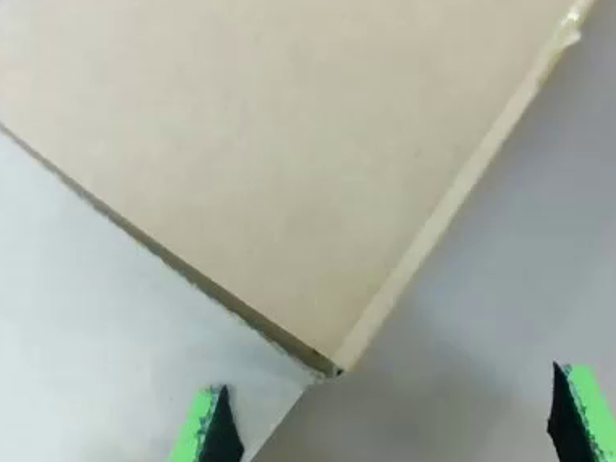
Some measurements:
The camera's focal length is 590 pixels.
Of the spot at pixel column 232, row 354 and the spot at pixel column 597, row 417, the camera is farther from the spot at pixel column 232, row 354.
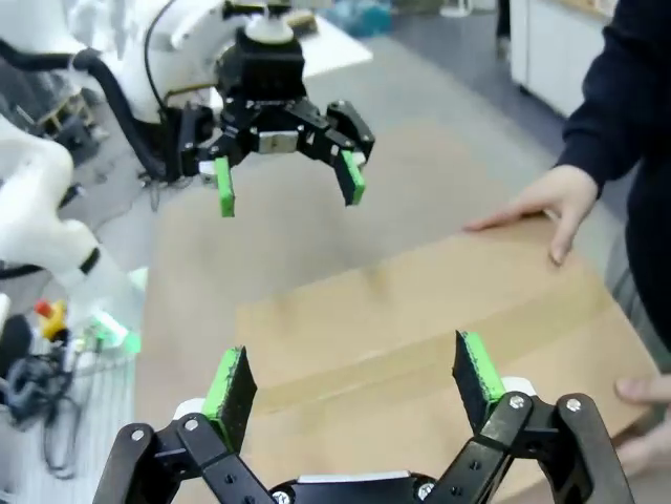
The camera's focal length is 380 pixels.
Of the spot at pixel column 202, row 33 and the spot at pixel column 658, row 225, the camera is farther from the spot at pixel column 658, row 225.
